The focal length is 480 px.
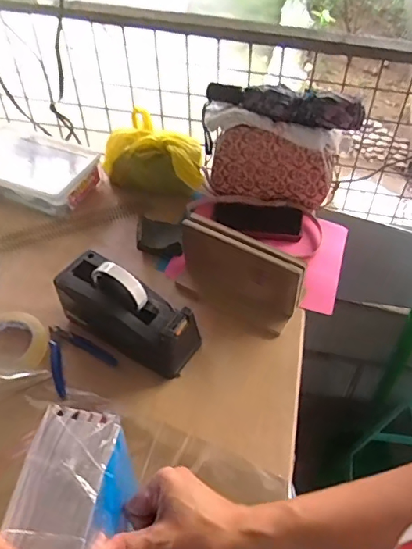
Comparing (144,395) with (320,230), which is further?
(320,230)

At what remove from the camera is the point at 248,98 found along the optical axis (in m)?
0.872

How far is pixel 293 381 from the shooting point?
0.700 meters

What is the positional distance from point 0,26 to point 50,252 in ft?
1.455

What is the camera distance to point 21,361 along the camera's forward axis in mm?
699

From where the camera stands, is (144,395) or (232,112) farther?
(232,112)

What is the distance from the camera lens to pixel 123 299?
2.227ft

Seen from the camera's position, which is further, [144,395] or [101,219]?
[101,219]

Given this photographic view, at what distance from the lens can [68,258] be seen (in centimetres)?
82.9

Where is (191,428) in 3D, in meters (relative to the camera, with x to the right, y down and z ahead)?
(-0.018, 0.201, 0.632)

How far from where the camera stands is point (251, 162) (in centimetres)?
90.5

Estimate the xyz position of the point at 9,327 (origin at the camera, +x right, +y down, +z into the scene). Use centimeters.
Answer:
(-29.5, 8.0, 75.3)

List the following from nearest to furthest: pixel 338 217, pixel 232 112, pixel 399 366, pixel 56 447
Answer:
pixel 56 447, pixel 232 112, pixel 338 217, pixel 399 366

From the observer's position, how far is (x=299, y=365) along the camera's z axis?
71.6cm

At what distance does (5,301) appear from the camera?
0.786 meters

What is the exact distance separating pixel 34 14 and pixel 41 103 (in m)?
0.171

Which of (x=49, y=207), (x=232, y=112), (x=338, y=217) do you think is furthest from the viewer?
(x=338, y=217)

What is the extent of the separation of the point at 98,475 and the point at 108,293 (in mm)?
353

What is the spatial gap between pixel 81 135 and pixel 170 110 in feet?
0.720

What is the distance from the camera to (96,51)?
3.047 ft

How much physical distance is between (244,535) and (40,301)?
0.524 metres

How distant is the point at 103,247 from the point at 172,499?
54.3 cm

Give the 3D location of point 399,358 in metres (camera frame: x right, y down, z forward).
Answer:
(0.562, 0.244, 1.369)
